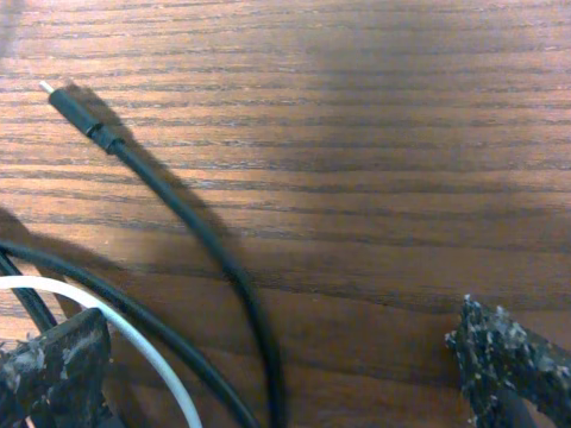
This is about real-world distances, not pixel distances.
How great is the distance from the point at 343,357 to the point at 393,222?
3.9 centimetres

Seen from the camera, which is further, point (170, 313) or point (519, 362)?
point (170, 313)

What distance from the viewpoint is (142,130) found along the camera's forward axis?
125 millimetres

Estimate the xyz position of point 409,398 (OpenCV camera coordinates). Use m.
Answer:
(0.031, 0.047, 0.097)

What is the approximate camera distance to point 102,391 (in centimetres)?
8.5

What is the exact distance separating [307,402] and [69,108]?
118mm

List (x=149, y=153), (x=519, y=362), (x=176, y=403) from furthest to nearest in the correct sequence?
(x=149, y=153) → (x=176, y=403) → (x=519, y=362)

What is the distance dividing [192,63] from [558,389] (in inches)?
5.09

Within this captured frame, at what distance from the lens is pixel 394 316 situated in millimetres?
103

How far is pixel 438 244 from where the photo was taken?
0.353 feet

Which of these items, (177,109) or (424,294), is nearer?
(424,294)

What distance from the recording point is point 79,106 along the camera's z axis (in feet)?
0.418

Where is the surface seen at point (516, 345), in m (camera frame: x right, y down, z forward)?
(0.044, 0.025, 0.074)

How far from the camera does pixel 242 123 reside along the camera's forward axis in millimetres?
123

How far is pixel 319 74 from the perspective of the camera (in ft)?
0.412

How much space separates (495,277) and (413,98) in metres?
0.058

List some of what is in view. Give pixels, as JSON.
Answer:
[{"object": "white cord", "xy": [77, 295]}, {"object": "black cord", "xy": [192, 220]}]

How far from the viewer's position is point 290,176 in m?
0.116
